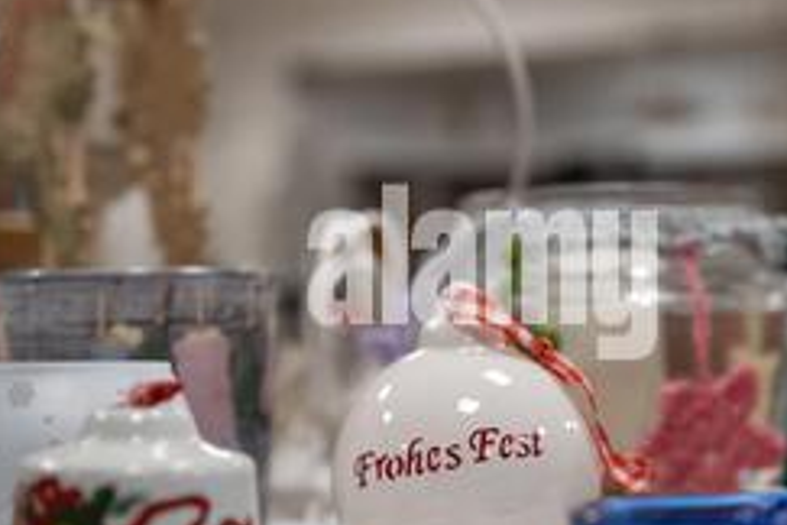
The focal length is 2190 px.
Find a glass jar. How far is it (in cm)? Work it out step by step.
Location: (688, 325)
Edge pixels: (584, 186), (778, 474)
Span in pixels = √((778 - 584)² + (474 - 186)²) = 347 px
True span ≈ 12.2 cm
Distance = focal length · true span / span in pixels = 2190 · 12.2 / 347 = 77.0 cm
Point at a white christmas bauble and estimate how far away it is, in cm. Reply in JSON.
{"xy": [464, 474], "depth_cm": 61.1}
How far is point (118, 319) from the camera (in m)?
0.692
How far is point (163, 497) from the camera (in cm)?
52.1
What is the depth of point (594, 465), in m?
0.631
